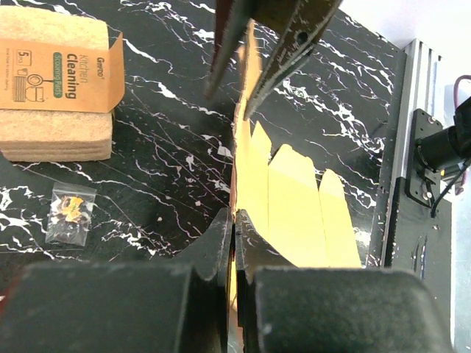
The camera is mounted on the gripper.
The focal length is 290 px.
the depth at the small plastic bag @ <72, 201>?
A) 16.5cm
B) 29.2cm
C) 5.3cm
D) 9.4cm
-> B) 29.2cm
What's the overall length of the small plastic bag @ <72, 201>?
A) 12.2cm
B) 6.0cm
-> B) 6.0cm
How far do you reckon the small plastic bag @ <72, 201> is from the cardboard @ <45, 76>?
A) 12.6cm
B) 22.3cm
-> A) 12.6cm
